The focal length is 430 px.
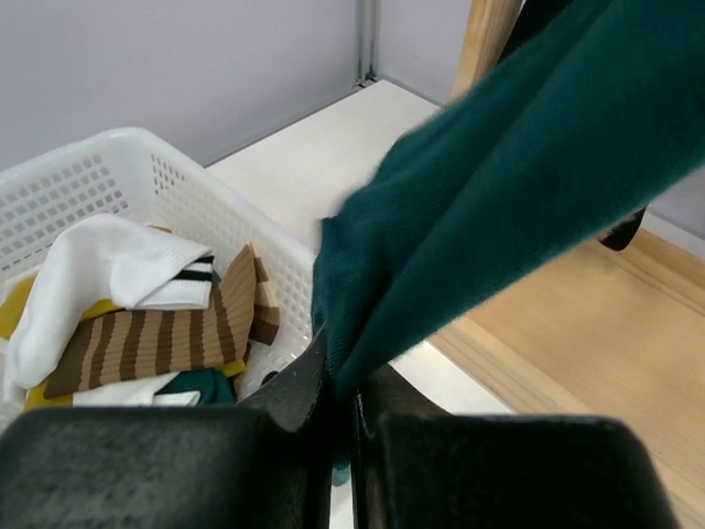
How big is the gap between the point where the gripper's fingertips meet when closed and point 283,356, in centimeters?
25.2

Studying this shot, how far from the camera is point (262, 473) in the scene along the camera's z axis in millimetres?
32

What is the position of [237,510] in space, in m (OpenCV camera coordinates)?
(-0.008, 0.017, 0.030)

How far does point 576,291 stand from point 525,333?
0.273ft

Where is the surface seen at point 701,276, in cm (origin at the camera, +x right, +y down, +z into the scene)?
(33.7, 0.8, 41.2)

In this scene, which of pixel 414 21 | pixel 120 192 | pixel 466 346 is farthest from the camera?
pixel 414 21

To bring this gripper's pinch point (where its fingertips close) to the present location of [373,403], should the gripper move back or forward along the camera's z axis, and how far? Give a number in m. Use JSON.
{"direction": "back", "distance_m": 0.070}

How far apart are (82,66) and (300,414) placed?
0.549m

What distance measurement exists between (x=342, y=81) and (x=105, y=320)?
1.885 feet

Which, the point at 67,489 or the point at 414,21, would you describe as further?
the point at 414,21

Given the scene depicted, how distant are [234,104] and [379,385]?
2.071 feet

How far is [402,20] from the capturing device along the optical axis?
675 millimetres

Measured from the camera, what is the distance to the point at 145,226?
370 mm

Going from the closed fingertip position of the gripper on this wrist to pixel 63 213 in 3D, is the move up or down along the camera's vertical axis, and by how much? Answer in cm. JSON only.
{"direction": "up", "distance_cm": 7.6}

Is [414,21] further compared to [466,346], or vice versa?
[414,21]

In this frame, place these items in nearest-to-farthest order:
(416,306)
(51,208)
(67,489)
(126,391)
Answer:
(67,489) → (416,306) → (126,391) → (51,208)

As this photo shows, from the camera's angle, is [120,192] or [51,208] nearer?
[51,208]

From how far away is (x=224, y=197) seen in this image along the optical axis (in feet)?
1.254

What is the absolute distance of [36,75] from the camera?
446 millimetres

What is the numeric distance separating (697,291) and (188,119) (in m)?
0.637

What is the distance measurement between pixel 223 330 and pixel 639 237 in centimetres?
41.6

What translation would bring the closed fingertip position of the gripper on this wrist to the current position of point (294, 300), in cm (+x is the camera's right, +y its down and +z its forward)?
(-4.5, 0.7, 21.8)

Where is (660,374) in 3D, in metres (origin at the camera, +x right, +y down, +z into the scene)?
(0.279, 0.096, 0.387)

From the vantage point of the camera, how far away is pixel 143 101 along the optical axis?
53.9cm

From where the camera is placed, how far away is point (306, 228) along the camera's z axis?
0.501m

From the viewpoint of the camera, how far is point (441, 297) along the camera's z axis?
0.290 feet

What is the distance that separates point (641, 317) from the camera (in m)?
0.425
